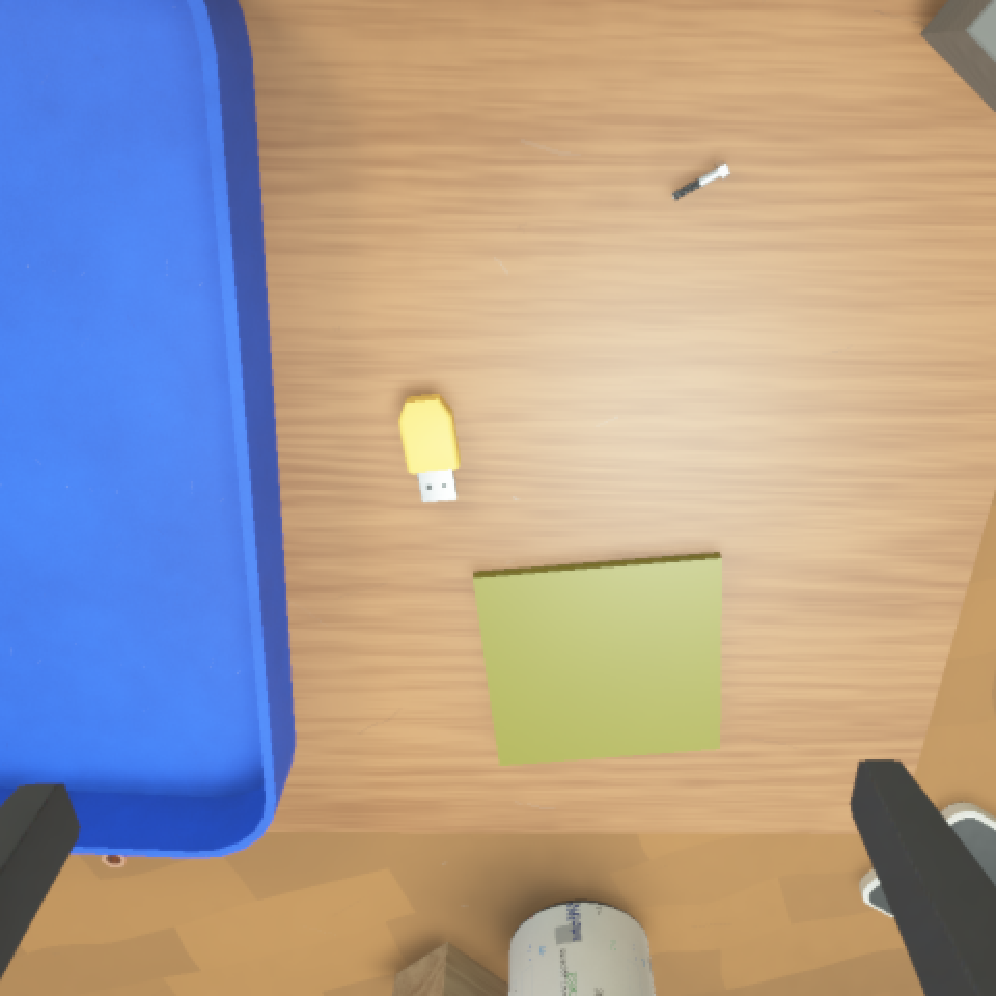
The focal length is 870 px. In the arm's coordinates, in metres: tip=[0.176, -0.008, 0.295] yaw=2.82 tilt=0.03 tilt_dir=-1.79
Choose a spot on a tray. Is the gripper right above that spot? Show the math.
Tray: pixel (81, 426)
Going straight down, the gripper lands at: (506, 342)
Gap right in the picture ~ -0.143 m
Gap up in the picture ~ -0.024 m
Picture right, in the arm's axes = (cos(yaw), sin(yaw)) = (cos(2.82), sin(2.82)) = (-0.949, 0.316)
Picture up, in the arm's axes = (-sin(yaw), cos(yaw)) = (-0.316, -0.949)
Move = gap right * picture right + gap up * picture up = -0.143 * (-0.949, 0.316) + (-0.024) * (-0.316, -0.949) = (0.143, -0.022) m
Target = tip + move = (0.176, -0.008) + (0.143, -0.022) = (0.319, -0.030) m
Distance to move = sqrt(0.143**2 + (-0.022)**2) = 0.145 m
Lined up (within 0.02 m)? 0.145 >= 0.02, so no
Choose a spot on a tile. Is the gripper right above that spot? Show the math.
Tile: pixel (602, 656)
Going straight down, the gripper lands at: (506, 342)
Gap right in the picture ~ 0.032 m
Gap up in the picture ~ -0.123 m
Picture right, in the arm's axes = (cos(yaw), sin(yaw)) = (cos(2.82), sin(2.82)) = (-0.949, 0.316)
Picture up, in the arm's axes = (-sin(yaw), cos(yaw)) = (-0.316, -0.949)
Move = gap right * picture right + gap up * picture up = 0.032 * (-0.949, 0.316) + (-0.123) * (-0.316, -0.949) = (0.009, 0.127) m
Target = tip + move = (0.176, -0.008) + (0.009, 0.127) = (0.185, 0.119) m
Distance to move = sqrt(0.009**2 + 0.127**2) = 0.127 m
Lined up (within 0.02 m)? 0.127 >= 0.02, so no
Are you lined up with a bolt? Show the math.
Bolt: pixel (704, 179)
Going straight down, the gripper lands at: (506, 342)
Gap right in the picture ~ 0.060 m
Gap up in the picture ~ 0.050 m
Picture right, in the arm's axes = (cos(yaw), sin(yaw)) = (cos(2.82), sin(2.82)) = (-0.949, 0.316)
Picture up, in the arm's axes = (-sin(yaw), cos(yaw)) = (-0.316, -0.949)
Move = gap right * picture right + gap up * picture up = 0.060 * (-0.949, 0.316) + 0.050 * (-0.316, -0.949) = (-0.073, -0.028) m
Target = tip + move = (0.176, -0.008) + (-0.073, -0.028) = (0.103, -0.036) m
Distance to move = sqrt((-0.073)**2 + (-0.028)**2) = 0.078 m
Lined up (within 0.02 m)? 0.078 >= 0.02, so no
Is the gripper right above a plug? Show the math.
Plug: pixel (430, 445)
Going straight down, the gripper lands at: (506, 342)
Gap right in the picture ~ -0.027 m
Gap up in the picture ~ -0.032 m
Picture right, in the arm's axes = (cos(yaw), sin(yaw)) = (cos(2.82), sin(2.82)) = (-0.949, 0.316)
Picture up, in the arm's axes = (-sin(yaw), cos(yaw)) = (-0.316, -0.949)
Move = gap right * picture right + gap up * picture up = -0.027 * (-0.949, 0.316) + (-0.032) * (-0.316, -0.949) = (0.036, 0.022) m
Target = tip + move = (0.176, -0.008) + (0.036, 0.022) = (0.212, 0.014) m
Distance to move = sqrt(0.036**2 + 0.022**2) = 0.042 m
Lined up (within 0.02 m)? 0.042 >= 0.02, so no
